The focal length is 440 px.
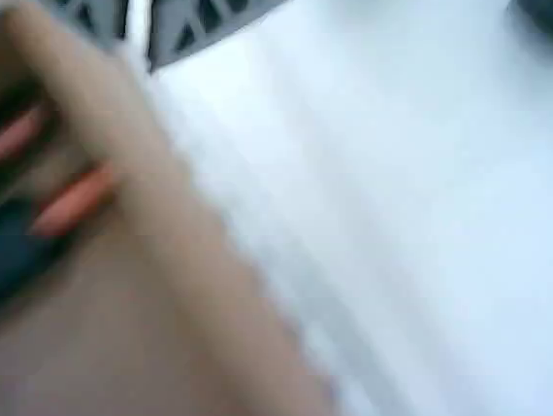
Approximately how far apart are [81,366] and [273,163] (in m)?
0.14

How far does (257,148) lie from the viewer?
0.25m

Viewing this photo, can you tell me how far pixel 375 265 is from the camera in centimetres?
26.1

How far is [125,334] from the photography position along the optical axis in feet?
0.71

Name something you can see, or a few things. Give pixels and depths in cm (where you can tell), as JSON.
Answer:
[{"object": "cardboard box", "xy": [167, 253]}, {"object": "dark sleeve", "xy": [2, 253], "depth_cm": 20.5}]

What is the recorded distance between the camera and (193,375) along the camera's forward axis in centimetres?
22.2

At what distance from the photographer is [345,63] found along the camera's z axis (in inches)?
10.86

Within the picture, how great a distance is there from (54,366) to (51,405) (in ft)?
0.06

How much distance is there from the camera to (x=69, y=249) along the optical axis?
0.702ft

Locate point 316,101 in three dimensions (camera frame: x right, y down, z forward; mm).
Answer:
(25, -65, 266)

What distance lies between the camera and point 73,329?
21.0cm

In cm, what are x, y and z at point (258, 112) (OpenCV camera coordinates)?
(-1.0, -5.6, 25.5)

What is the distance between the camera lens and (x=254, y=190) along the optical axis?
24.7 cm

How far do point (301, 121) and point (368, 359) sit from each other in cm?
14.4

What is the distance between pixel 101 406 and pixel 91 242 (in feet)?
0.25
